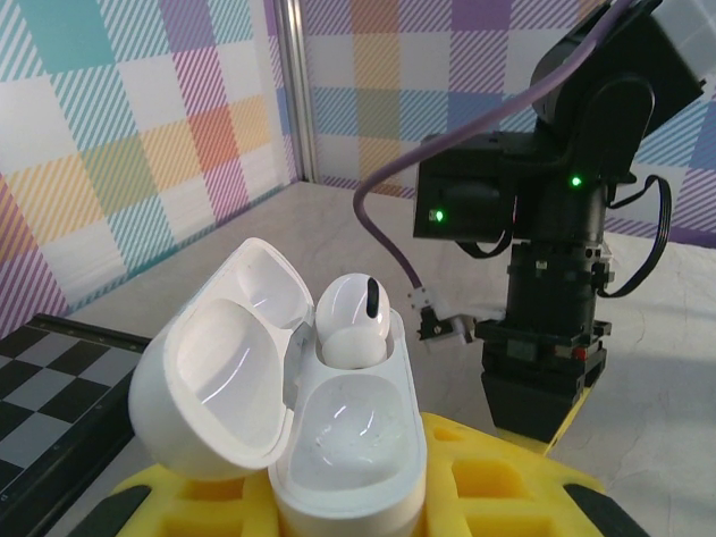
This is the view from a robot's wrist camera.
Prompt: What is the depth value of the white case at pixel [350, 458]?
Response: About 6.0 centimeters

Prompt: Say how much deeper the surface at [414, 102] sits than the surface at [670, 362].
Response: About 35.7 centimeters

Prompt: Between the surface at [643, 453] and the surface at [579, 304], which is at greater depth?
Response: The surface at [643, 453]

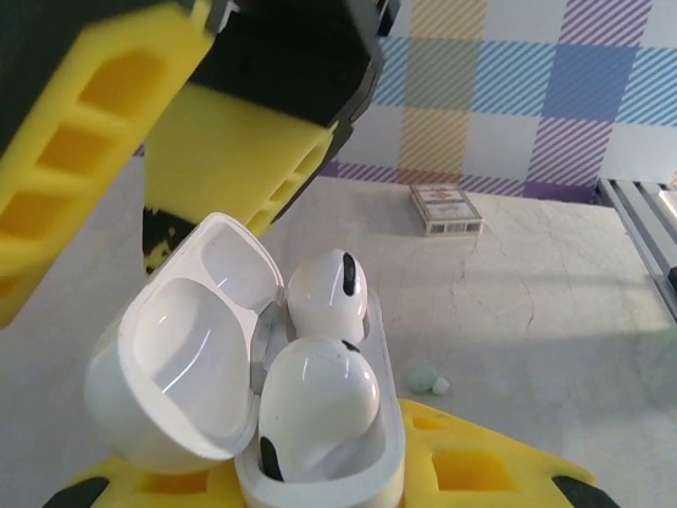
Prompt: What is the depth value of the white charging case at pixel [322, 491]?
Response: About 5.4 centimeters

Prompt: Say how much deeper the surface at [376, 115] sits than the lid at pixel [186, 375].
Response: About 60.0 centimeters

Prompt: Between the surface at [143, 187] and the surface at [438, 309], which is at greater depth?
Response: The surface at [143, 187]

